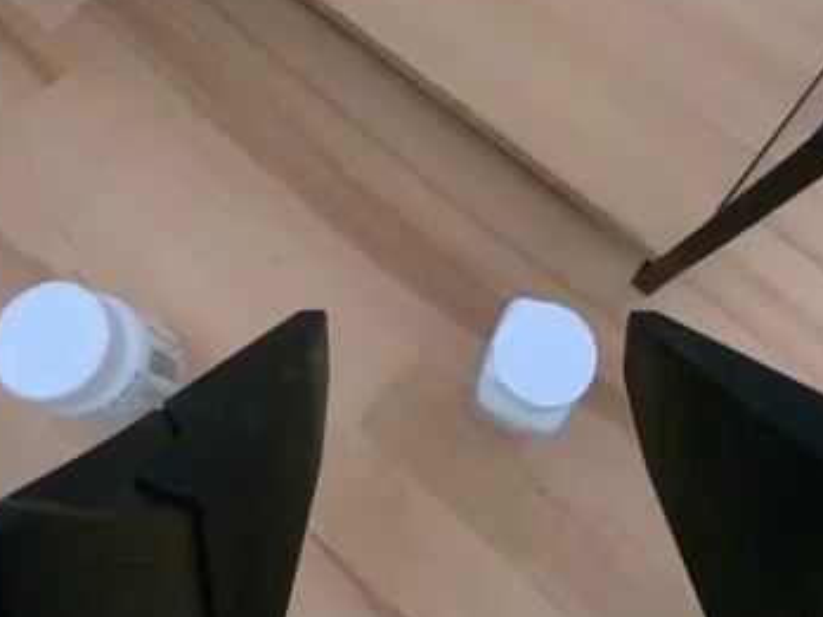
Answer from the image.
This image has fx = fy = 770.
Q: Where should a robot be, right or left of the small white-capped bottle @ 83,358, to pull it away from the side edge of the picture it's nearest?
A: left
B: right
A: B
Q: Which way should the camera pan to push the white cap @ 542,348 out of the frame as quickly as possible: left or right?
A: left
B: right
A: A
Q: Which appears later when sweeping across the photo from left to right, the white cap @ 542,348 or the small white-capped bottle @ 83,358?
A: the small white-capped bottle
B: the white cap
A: B
